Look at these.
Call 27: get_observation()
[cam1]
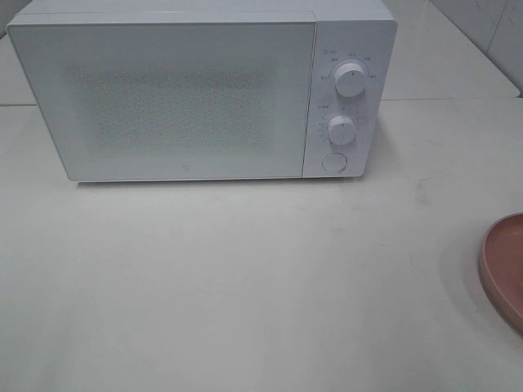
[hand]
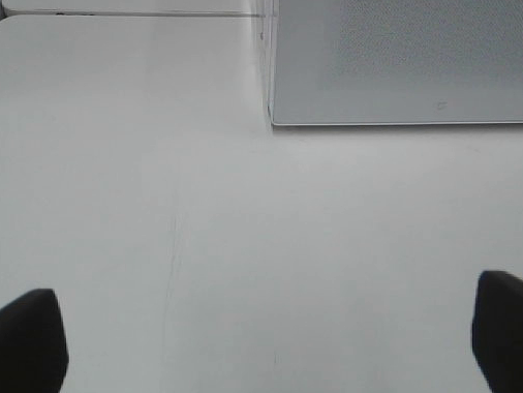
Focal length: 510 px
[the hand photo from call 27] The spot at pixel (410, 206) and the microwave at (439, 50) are 15.0 cm apart.
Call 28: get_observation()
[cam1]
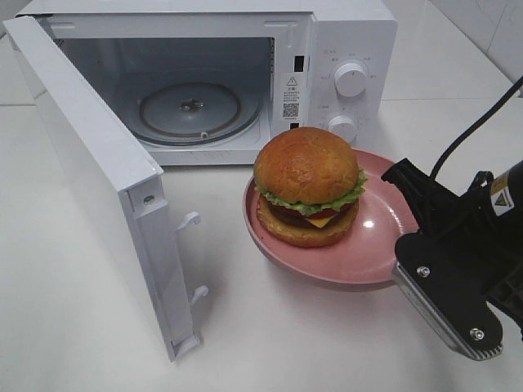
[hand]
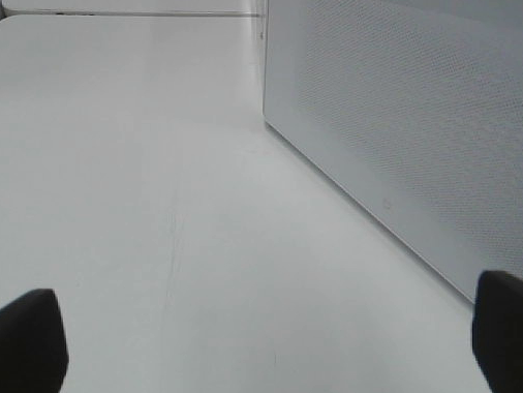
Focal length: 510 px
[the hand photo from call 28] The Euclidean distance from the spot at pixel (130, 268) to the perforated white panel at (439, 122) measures 27.3 cm.
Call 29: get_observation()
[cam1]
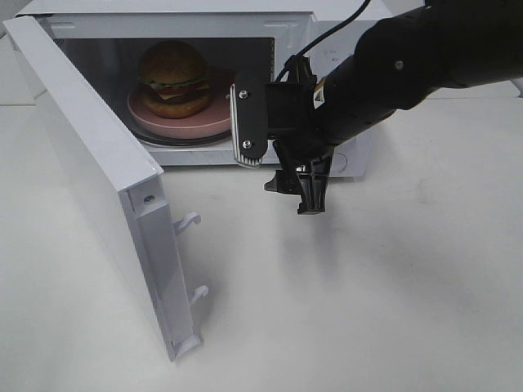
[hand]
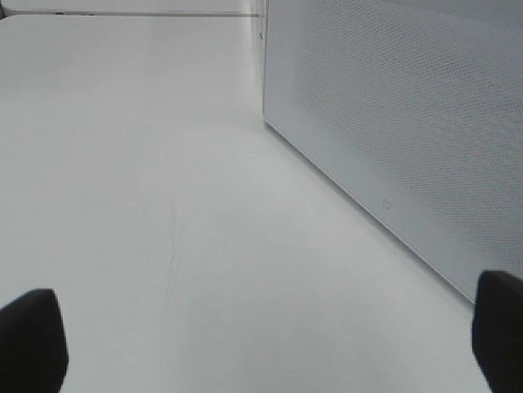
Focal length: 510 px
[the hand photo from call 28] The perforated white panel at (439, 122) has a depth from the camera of 35.6 cm.
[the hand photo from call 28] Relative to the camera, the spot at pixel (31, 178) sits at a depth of 50.4 cm.
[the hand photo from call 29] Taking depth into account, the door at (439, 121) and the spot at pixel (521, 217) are 8.3 cm apart.
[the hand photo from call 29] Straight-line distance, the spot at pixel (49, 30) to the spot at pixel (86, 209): 32.7 cm.
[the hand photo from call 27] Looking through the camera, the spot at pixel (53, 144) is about 53.8 cm away.
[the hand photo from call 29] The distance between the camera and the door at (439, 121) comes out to 35.5 cm.
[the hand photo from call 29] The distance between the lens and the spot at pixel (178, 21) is 70.4 cm.
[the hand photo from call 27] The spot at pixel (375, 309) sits 41.3 cm from the camera.
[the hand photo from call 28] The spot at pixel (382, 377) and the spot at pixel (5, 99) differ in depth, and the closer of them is the spot at pixel (382, 377).
